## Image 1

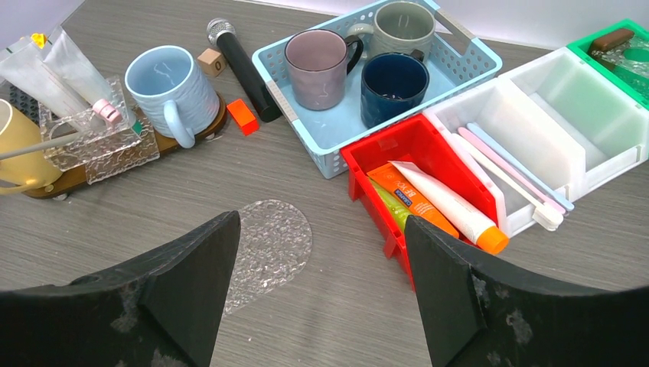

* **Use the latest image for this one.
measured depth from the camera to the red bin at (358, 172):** 0.38m.
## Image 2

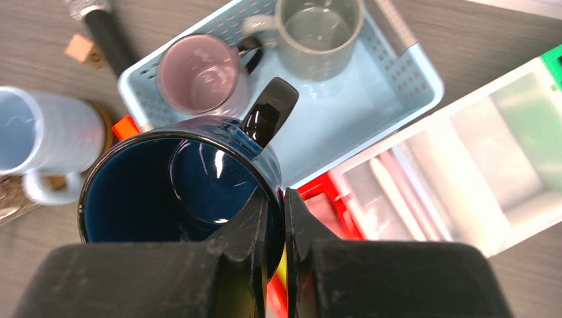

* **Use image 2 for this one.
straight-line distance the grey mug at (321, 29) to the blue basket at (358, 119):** 0.13m.
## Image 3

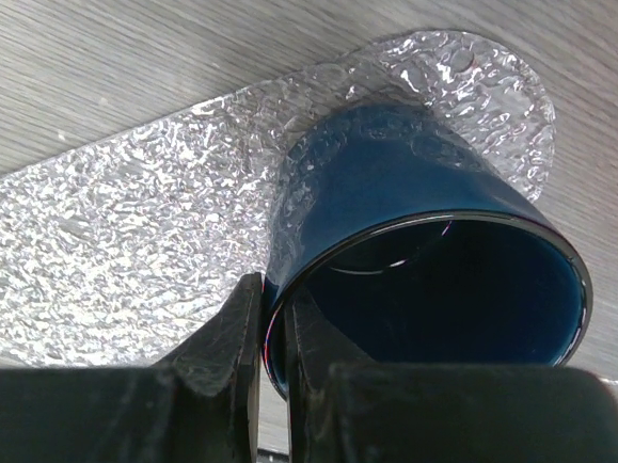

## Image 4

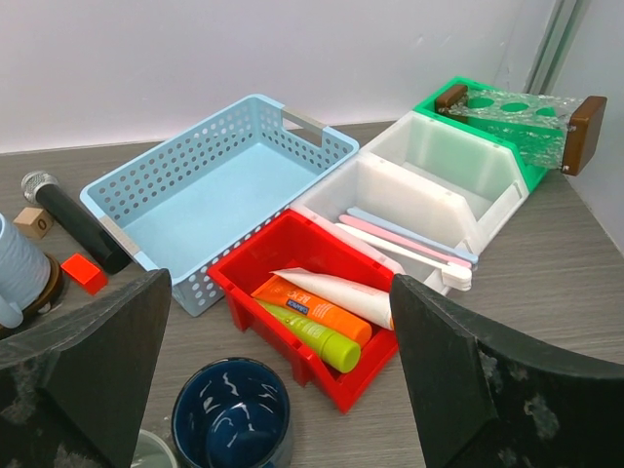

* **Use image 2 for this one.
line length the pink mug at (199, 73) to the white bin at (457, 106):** 0.30m.
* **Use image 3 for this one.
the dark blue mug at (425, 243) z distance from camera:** 0.20m.
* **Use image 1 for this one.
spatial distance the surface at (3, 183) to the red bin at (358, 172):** 0.45m.
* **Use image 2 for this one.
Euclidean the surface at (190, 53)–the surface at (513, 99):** 0.38m.
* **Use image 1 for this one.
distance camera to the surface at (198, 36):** 0.63m.
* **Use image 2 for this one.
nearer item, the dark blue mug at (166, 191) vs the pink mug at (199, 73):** The dark blue mug.
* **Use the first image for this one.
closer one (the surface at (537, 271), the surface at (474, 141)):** The surface at (537, 271).
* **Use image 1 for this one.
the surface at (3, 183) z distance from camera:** 0.42m.
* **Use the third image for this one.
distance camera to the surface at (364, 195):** 0.12m.
